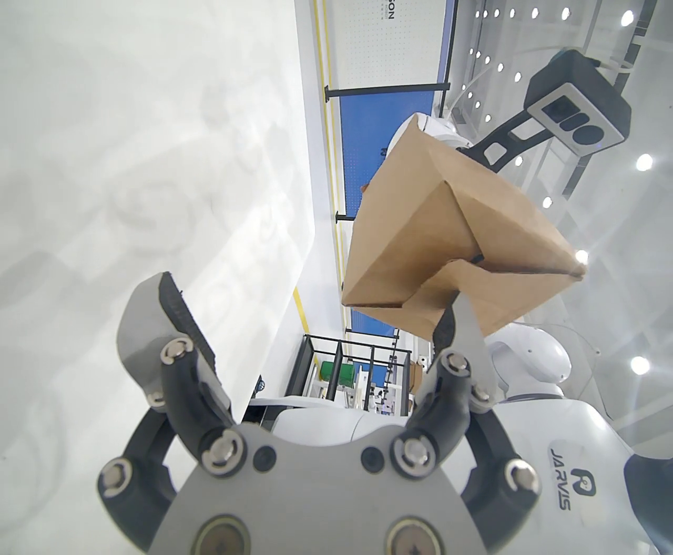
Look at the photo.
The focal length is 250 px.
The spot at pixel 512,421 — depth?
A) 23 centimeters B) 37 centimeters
B
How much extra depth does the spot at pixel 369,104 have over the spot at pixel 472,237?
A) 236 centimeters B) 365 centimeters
A
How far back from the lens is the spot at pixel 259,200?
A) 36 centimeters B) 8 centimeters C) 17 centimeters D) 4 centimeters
A
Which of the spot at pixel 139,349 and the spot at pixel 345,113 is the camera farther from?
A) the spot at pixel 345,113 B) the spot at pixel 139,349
A
